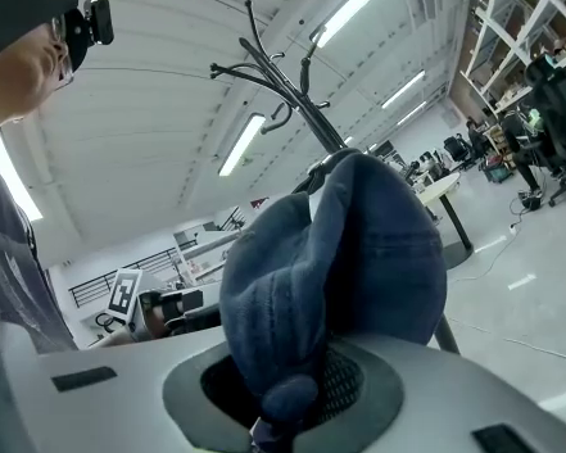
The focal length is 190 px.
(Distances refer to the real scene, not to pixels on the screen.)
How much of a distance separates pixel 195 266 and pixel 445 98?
720.4 centimetres

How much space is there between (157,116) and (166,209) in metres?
2.146

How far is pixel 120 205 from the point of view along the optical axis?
97.33 inches

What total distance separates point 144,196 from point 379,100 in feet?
17.522

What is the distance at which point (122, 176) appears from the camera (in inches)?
81.33

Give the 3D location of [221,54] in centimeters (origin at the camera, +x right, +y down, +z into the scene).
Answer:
(-60.8, -165.0, 145.9)

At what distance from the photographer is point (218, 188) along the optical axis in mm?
3692

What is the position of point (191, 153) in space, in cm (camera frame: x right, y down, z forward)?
(-132.5, -105.5, 258.1)

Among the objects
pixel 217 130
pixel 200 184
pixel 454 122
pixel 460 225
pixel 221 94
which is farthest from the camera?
pixel 454 122

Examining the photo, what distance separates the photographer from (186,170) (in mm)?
2827

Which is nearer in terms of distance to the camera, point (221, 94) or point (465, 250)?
point (465, 250)

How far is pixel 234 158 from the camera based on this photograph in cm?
266.3

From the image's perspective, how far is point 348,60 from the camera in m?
2.289

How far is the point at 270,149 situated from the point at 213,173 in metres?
1.228

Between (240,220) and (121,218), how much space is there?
8.095 ft

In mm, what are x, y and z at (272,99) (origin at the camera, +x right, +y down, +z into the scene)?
(-152, -1743, 2380)

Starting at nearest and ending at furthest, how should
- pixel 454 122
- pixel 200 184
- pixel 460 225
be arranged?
pixel 460 225 → pixel 200 184 → pixel 454 122

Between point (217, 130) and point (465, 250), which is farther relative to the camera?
point (217, 130)

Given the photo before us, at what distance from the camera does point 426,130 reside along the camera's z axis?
427.8 centimetres

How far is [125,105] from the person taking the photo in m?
1.351

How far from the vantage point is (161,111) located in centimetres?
167.6

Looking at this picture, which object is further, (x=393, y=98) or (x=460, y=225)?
(x=393, y=98)

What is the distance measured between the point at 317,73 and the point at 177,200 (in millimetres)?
3223
